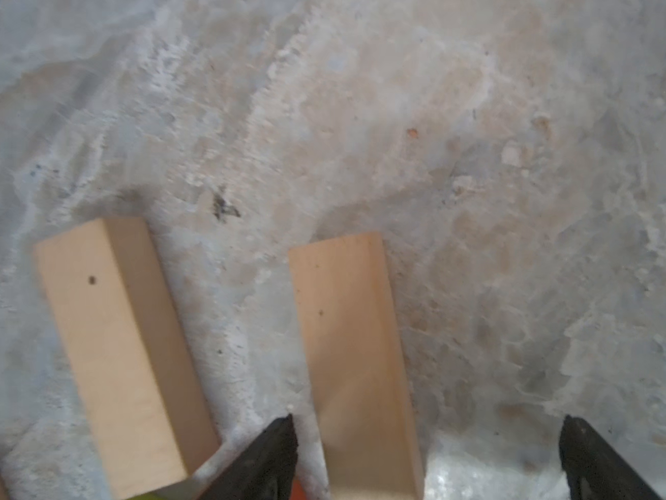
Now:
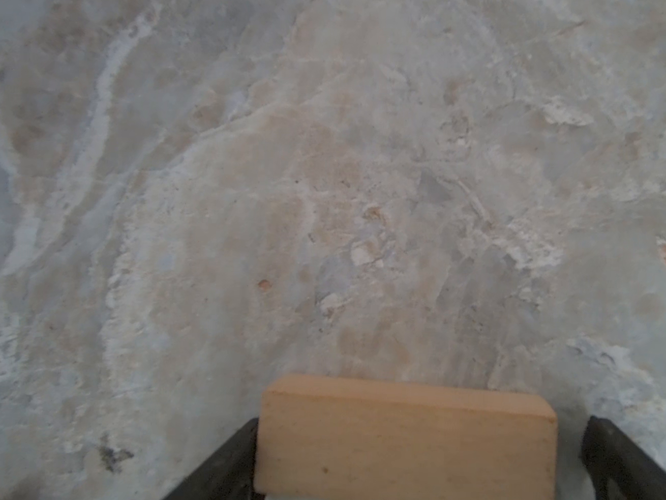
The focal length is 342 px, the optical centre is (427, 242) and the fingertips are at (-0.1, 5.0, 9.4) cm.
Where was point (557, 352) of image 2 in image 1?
[640, 338]
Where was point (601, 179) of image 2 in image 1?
out of view
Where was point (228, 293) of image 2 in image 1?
[377, 123]
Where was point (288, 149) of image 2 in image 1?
[493, 16]
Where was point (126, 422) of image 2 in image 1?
[245, 185]
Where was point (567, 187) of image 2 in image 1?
out of view
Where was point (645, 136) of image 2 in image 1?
out of view
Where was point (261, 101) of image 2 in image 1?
out of view
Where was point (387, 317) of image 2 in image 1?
[507, 224]
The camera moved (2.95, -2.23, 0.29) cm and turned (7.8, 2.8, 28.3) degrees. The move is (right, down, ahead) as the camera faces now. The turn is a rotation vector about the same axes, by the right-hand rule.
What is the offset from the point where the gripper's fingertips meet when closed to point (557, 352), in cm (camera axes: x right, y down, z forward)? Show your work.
Same point in image 1: (640, 338)
Lens distortion: small
Corrected for the turn = (640, 338) rotated by (-7.8, -2.8, -28.3) degrees = (654, 274)
Disparity in x = 654 − 557 = 97 px
Pixels from centre = 654 − 427 = 227 px
Depth = (focal length × move right − pixels from centre × move ahead) ÷ disparity = (342 × 2.95 − 227 × 0.29) ÷ 97 = (1008.9 − 65.83) ÷ 97 = 943.07 ÷ 97 = 9.7 cm
Right of the camera ≈ 3.7 cm
Down from the camera ≈ 2.9 cm
From the fingertips = (right, down, depth) − fingertips = (3.7, 2.9, 9.7) − (-0.1, 5.0, 9.4) = (3.8, -2.1, 0.3) cm
Would the fingertips close on that exact spot? maybe
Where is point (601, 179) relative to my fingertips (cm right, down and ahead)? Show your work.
Same point in image 1: out of view, so can't triangulate
Depth by eye ≈ 10.4 cm
Right of the camera = (x − centre x) × depth ÷ focal length = (601 − 427) × 10.4 ÷ 342 = 5.3 cm
Down from the camera = (y − centre y) × depth ÷ focal length = (179 − 242) × 10.4 ÷ 342 = -1.9 cm
From the fingertips = (right, down, depth) − fingertips = (5.3, -1.9, 10.4) − (-0.1, 5.0, 9.4) = (5.4, -6.9, 1.0) cm
Would the fingertips close on that exact spot? no
